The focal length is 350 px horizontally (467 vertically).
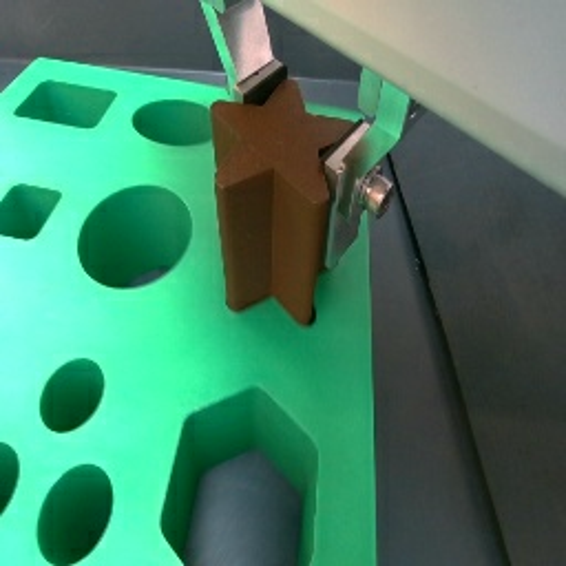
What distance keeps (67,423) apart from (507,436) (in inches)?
7.52

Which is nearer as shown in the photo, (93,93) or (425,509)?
(425,509)

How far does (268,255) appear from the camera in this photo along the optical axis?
0.131 m

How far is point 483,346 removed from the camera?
180 mm

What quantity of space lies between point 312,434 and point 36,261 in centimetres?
13.0

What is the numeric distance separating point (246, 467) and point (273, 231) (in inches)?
3.19

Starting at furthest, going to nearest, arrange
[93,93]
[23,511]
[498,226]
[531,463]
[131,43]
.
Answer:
[131,43] → [93,93] → [498,226] → [531,463] → [23,511]

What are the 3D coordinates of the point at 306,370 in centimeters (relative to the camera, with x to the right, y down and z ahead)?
(1.1, 2.5, 13.4)

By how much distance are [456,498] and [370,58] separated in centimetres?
15.6

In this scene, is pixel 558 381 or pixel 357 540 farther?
pixel 558 381

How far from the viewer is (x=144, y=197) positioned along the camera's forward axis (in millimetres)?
185

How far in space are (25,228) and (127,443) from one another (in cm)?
12.8

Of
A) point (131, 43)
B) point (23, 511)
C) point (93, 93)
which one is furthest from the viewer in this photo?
point (131, 43)

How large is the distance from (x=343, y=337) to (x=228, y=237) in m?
0.057

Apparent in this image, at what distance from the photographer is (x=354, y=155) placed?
0.355 feet

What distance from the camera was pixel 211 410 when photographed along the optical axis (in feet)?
0.418

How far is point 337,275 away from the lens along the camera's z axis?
15.7cm

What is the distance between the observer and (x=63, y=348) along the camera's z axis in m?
0.129

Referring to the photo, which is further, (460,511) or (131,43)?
(131,43)

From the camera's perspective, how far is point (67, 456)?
0.111m

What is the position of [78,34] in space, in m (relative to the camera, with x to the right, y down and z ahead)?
(-0.188, -0.177, 0.325)

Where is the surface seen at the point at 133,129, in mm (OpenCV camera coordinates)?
(-84, -68, 202)

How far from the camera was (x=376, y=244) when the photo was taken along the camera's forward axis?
23.9 centimetres
